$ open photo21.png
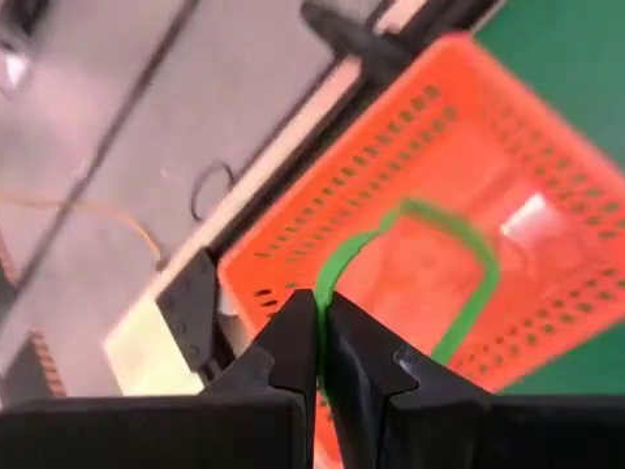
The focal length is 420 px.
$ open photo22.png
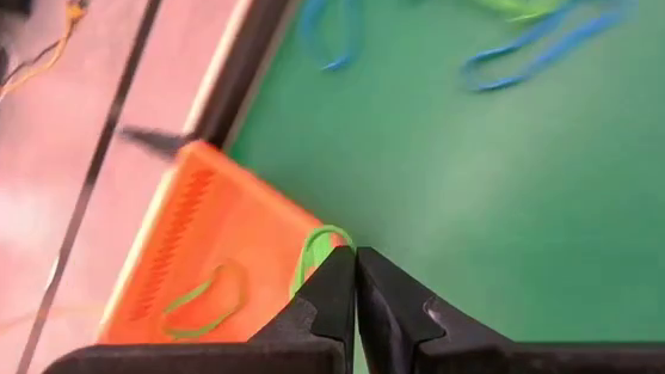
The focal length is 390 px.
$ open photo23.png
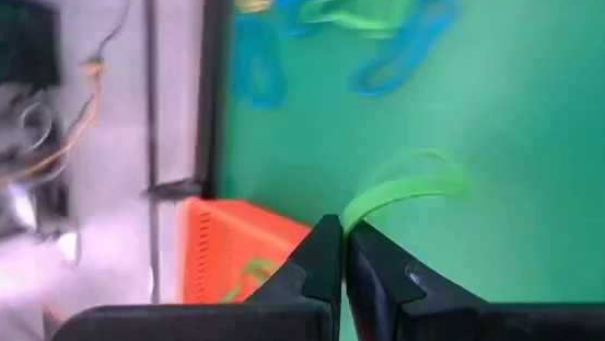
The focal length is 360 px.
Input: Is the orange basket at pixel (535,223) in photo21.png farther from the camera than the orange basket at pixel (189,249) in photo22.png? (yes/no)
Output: no
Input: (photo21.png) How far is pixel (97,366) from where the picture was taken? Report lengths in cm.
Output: 162.7 cm
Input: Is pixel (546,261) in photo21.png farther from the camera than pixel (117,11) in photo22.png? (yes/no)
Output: no
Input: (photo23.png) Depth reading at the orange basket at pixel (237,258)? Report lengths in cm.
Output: 33.4 cm
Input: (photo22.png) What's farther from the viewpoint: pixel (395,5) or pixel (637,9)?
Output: pixel (395,5)
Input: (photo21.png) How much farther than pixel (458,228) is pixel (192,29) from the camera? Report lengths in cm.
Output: 126.6 cm
